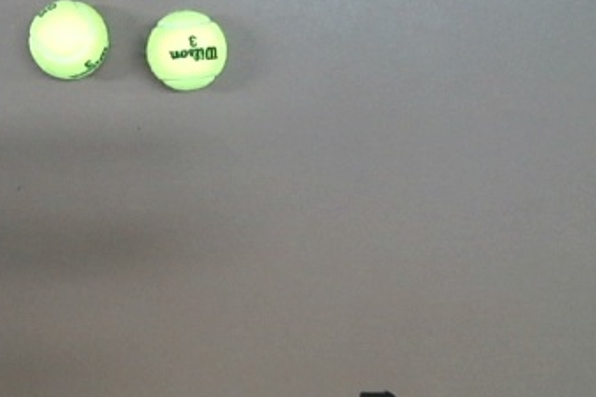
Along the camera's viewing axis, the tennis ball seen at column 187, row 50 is 0.560 metres out.
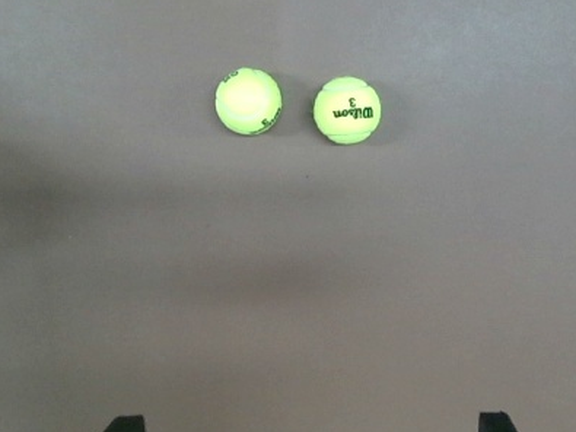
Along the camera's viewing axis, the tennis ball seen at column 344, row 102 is 0.553 metres out.
